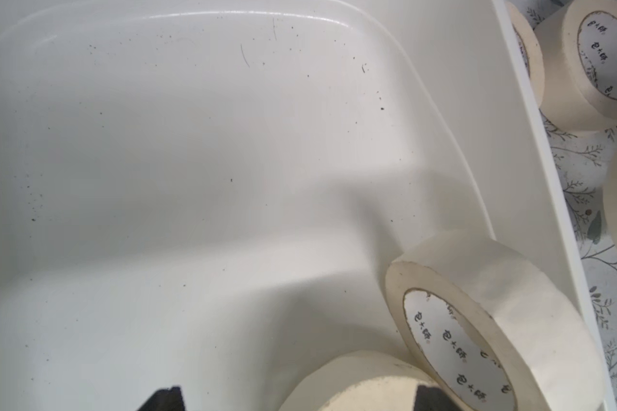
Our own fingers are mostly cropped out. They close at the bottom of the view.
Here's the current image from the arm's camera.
**From what the wrist cam shows, up or down to be dead-on the roll seen at [592, 39]?
A) down
B) up**
B)

**In which lateral direction, left or right, does the roll seen at [592, 39] sit relative to the gripper?
A) right
B) left**
A)

**Suppose you drive the end effector forward by 0.66 m. Would you still come up short of the roll seen at [592, 39]?
A) No
B) Yes**
A)

